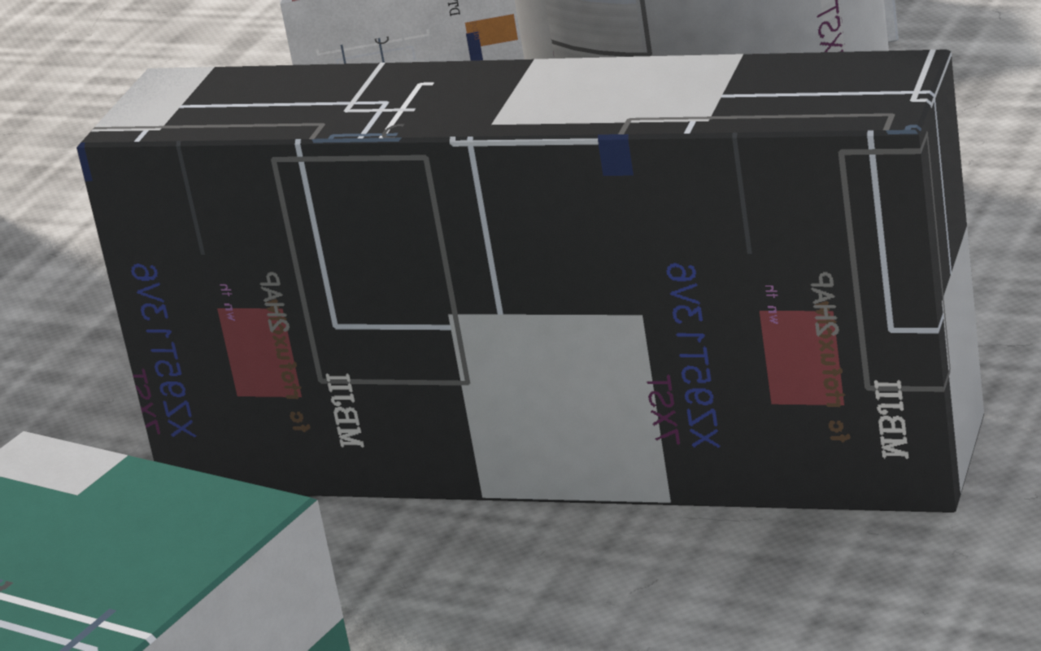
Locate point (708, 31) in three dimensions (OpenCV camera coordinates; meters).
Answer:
(0.043, -0.067, 0.672)

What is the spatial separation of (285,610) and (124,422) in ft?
0.656

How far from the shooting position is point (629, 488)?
0.634 metres

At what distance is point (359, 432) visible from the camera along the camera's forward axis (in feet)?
2.122

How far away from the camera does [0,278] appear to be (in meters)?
0.784

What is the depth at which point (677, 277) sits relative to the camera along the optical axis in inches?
23.78

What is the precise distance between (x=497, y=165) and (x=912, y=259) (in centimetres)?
8.6

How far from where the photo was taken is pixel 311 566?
517 millimetres

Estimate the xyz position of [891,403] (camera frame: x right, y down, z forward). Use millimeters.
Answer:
(76, 16, 604)

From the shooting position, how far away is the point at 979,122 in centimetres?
77.6

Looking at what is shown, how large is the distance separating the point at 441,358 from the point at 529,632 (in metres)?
0.066

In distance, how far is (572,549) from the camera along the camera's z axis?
62.4 centimetres

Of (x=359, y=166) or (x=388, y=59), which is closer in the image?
(x=359, y=166)

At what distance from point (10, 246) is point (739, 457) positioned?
10.28 inches

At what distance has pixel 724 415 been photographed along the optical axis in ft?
2.026

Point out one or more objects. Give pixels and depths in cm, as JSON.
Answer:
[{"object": "box", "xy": [550, 277], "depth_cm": 61.3}]

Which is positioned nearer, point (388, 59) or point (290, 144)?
point (290, 144)
